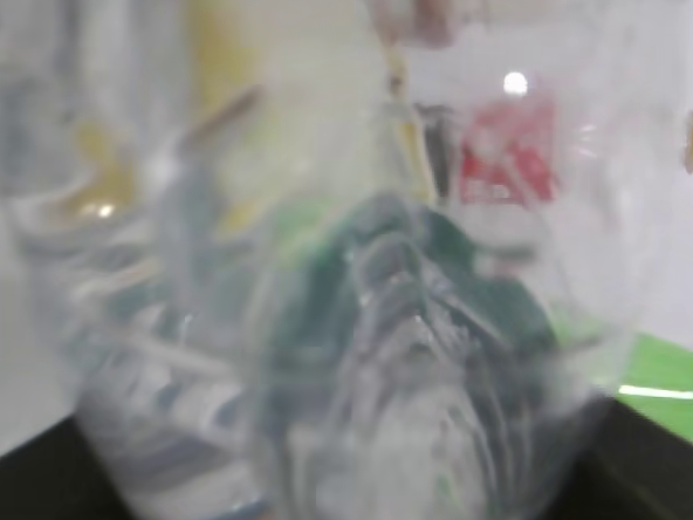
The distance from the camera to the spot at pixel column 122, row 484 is 6.7 cm.
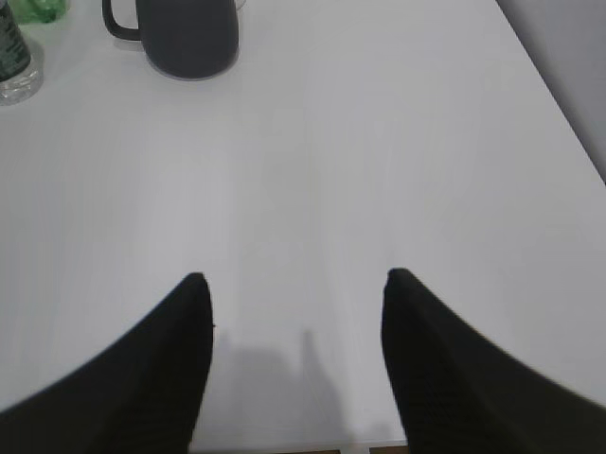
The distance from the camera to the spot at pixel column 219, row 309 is 30.0 cm.
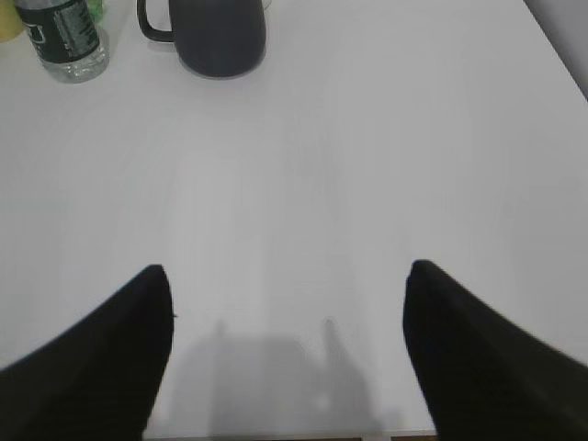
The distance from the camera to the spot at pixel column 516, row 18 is 49.7 cm.
